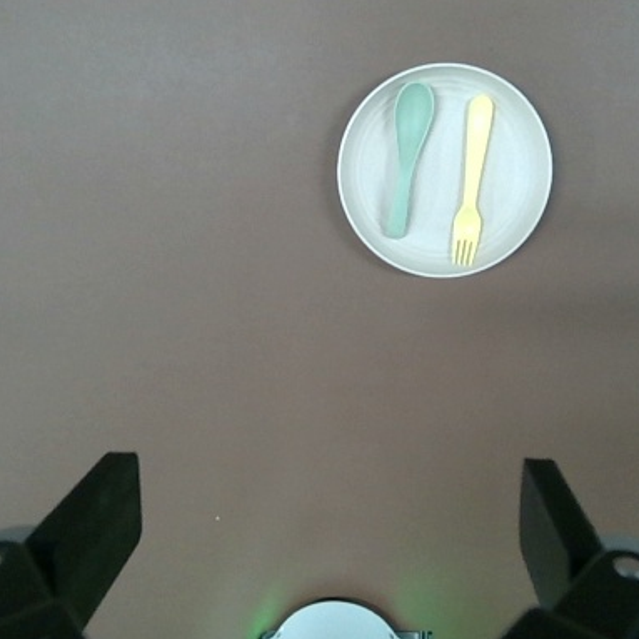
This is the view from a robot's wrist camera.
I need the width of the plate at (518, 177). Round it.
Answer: About 8 inches.
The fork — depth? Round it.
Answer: About 24 inches.
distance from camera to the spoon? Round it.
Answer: About 24 inches.
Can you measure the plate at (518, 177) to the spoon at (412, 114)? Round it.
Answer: About 5 inches.
